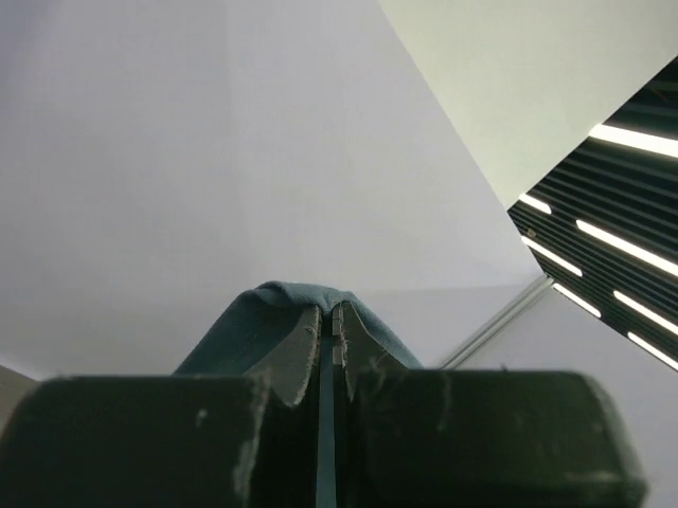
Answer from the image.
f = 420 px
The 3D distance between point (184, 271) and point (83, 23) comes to 42 centimeters.
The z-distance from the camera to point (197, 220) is 75 centimeters.
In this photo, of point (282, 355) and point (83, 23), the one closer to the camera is point (282, 355).
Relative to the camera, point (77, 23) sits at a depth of 58 centimeters.
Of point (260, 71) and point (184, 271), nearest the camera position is point (260, 71).
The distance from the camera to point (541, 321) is 105 centimeters.
